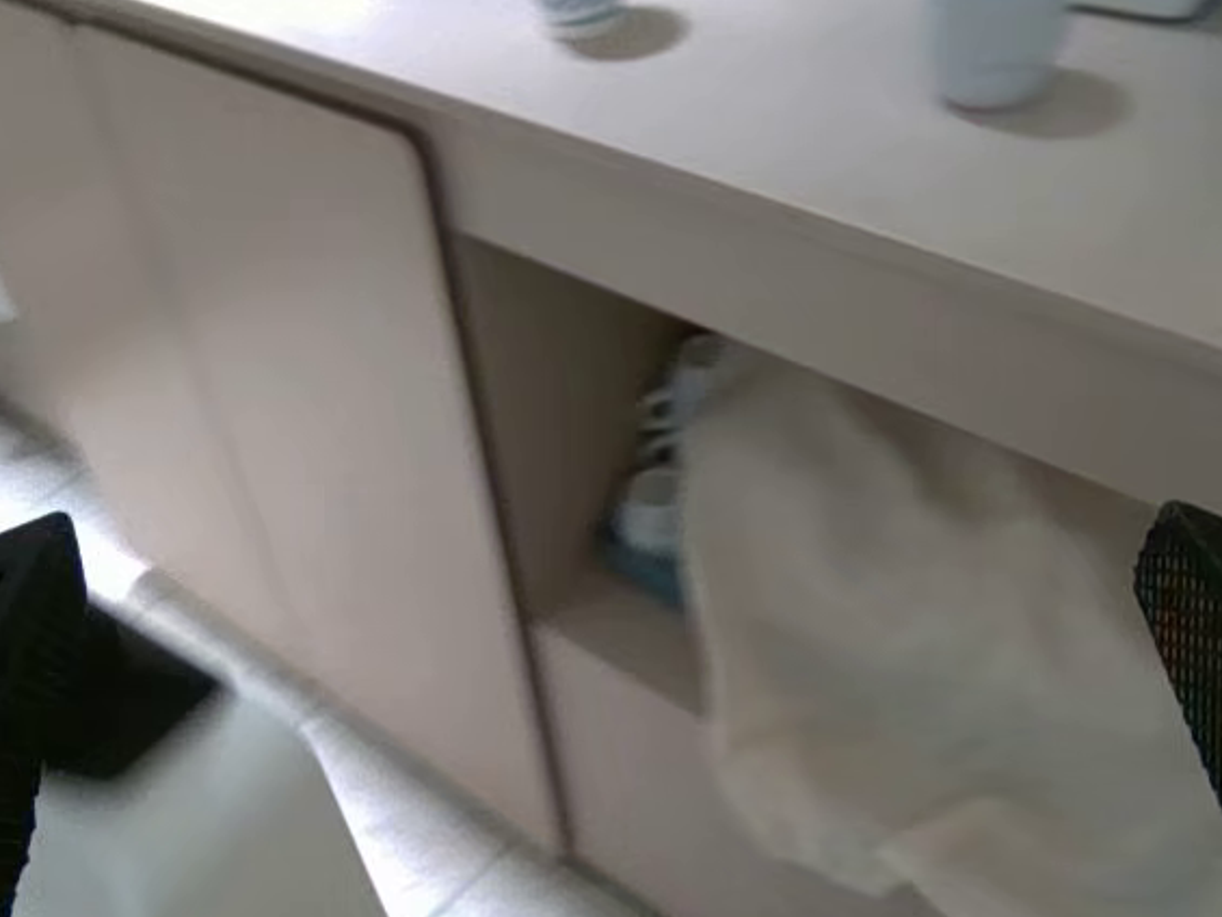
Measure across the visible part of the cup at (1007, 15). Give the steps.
True span ≈ 6.7 cm
Endpoints: (931, 15), (1069, 15)
Span in pixels = 1069 - 931 = 138 px
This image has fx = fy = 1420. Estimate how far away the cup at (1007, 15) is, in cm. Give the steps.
Depth = focal length · true span / span in pixels = 1420 · 6.7 / 138 = 68.9 cm
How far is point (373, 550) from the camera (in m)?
1.31
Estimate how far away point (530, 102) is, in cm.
82.7
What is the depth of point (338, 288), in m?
1.06
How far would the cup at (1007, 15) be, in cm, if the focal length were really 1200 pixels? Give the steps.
Depth = focal length · true span / span in pixels = 1200 · 6.7 / 138 = 58.3 cm
